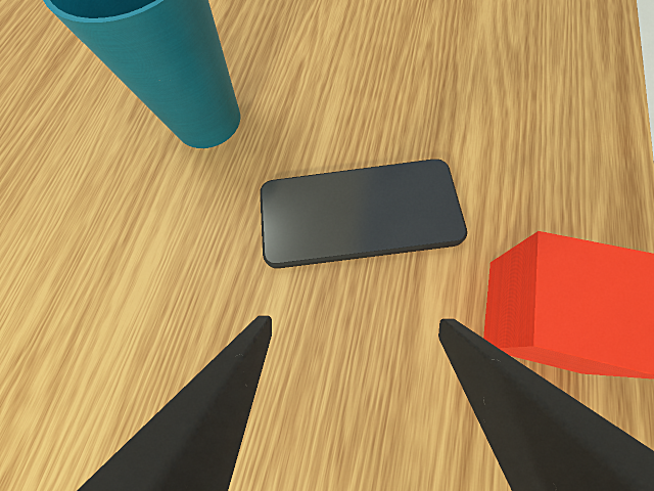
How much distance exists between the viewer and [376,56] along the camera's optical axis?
27.9 centimetres

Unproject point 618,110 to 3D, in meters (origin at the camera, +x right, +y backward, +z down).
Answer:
(0.229, -0.245, -0.105)

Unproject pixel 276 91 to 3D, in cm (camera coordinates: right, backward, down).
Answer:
(-4.4, -27.3, -13.4)

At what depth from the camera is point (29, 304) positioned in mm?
221

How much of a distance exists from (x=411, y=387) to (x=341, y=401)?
0.04 meters

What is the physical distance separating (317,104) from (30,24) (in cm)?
32.1

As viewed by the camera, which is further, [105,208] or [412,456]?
[105,208]

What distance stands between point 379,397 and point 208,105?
0.728ft

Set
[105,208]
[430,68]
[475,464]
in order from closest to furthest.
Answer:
[475,464] → [105,208] → [430,68]

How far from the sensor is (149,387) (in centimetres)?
19.8

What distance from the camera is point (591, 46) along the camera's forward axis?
26.9cm

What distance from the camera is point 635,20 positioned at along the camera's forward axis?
27.6 cm

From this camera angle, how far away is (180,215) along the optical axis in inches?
9.34

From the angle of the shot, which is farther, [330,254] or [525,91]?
[525,91]

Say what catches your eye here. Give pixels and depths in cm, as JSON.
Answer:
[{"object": "cube", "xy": [573, 306], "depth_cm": 14.4}, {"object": "cup", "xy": [162, 60], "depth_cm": 17.4}, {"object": "phone", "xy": [360, 214], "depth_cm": 22.0}]

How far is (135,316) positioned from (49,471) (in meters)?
0.10

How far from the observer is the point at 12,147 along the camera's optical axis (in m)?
0.27

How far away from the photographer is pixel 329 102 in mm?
265
